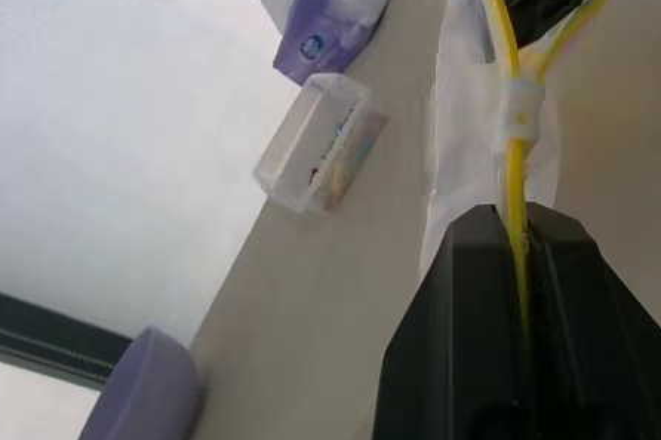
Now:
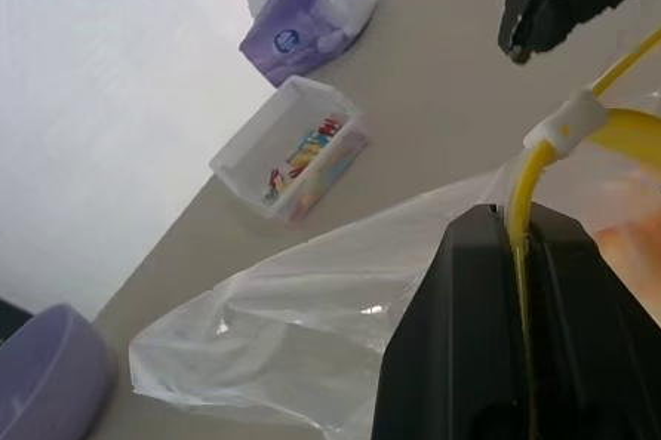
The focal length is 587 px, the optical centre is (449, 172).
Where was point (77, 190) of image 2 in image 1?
[171, 232]
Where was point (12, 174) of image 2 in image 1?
[113, 227]
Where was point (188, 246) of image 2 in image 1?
[255, 258]
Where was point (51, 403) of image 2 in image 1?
[146, 416]
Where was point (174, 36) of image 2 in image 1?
[224, 72]
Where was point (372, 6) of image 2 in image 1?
out of view
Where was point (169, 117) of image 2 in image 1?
[237, 149]
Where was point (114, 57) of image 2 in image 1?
[176, 103]
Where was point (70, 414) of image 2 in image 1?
[166, 424]
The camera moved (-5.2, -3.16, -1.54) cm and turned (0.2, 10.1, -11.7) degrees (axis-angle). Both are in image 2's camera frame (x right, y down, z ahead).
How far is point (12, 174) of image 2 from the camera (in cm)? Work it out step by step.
Match in image 1: (113, 227)
Lens distortion: too large to triangulate
Depth ≈ 69.3 cm
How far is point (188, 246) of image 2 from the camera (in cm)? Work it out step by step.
Match in image 1: (255, 258)
Lens distortion: small
Without the rotation = (255, 258) rotated by (-0.2, -10.1, 11.7) degrees = (117, 212)
Disparity in x = 117 − 188 = -71 px
Pixels from centre = 117 − 449 = -332 px
Depth = (focal length × move right − pixels from centre × move ahead) / disparity = (587 × (-5.2) − (-332) × (-1.54)) / (-71) = (-3052.4 − 511.28) / (-71) = -3563.68 / (-71) = 50.2 cm
